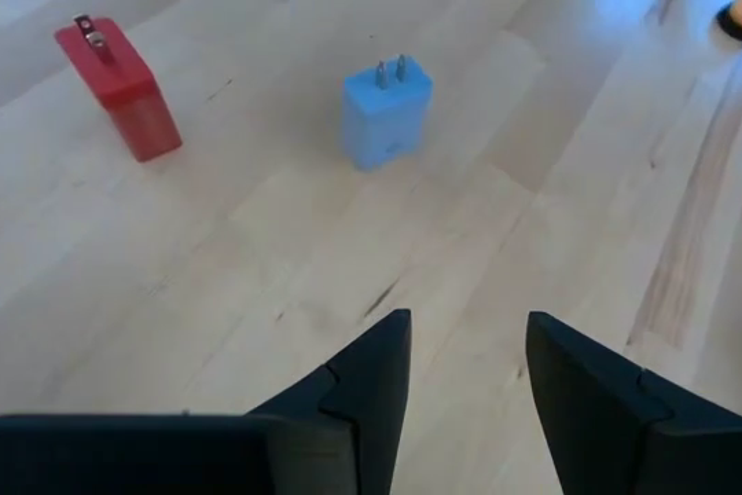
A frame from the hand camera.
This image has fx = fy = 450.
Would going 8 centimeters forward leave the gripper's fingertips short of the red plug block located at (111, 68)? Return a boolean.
true

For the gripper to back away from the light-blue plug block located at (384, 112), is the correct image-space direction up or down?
down

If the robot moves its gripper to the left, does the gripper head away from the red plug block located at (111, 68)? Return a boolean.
false

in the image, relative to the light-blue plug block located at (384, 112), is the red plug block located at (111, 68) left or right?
left

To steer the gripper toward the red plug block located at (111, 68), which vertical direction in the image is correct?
up

